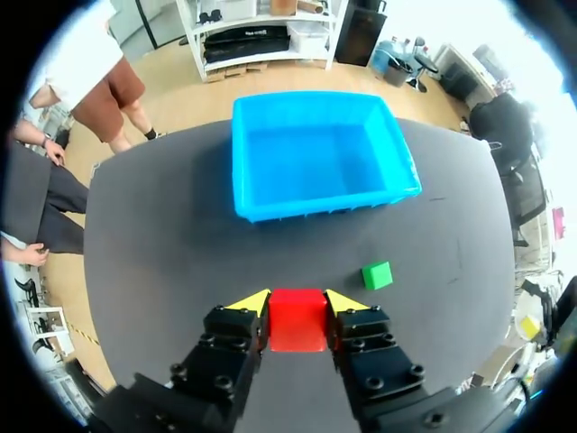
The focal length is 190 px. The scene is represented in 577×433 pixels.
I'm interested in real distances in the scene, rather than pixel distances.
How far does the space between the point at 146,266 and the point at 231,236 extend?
0.161 metres

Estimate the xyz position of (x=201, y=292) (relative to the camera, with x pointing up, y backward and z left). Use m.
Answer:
(-0.101, -0.230, 0.134)

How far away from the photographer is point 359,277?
0.813ft

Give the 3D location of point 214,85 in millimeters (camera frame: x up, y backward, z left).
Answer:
(1102, -1144, 674)

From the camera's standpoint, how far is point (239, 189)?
187 millimetres

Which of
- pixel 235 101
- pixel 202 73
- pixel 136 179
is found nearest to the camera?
pixel 235 101

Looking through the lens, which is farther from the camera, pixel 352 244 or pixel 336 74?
pixel 336 74

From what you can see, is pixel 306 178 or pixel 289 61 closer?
pixel 306 178

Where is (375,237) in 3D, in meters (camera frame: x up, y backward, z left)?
(-0.025, -0.261, -0.115)

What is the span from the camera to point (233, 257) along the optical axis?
0.243m

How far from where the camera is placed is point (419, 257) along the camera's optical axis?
260 millimetres

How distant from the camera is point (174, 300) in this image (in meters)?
0.222

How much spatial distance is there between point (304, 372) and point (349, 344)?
0.228m

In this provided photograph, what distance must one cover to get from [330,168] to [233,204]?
0.493ft

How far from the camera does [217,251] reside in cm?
24.3

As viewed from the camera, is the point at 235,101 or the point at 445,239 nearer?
the point at 235,101

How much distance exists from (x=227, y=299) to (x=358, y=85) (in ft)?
5.620

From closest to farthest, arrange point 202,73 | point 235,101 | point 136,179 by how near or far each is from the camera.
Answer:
point 235,101 < point 136,179 < point 202,73

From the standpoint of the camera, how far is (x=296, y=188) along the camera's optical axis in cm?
26.2

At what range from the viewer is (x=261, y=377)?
0.207m

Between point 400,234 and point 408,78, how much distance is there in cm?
194.7

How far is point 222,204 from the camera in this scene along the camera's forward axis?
0.257 meters

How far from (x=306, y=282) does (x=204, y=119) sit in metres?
1.312
